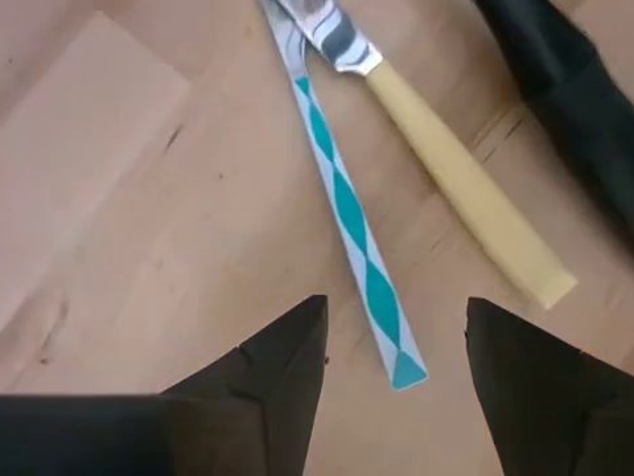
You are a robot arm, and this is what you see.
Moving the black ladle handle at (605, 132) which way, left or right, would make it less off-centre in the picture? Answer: Left.
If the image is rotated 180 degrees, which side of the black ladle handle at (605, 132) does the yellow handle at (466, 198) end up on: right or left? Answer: Right.
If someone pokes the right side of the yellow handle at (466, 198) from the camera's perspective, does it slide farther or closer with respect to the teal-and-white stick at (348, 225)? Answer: Closer.
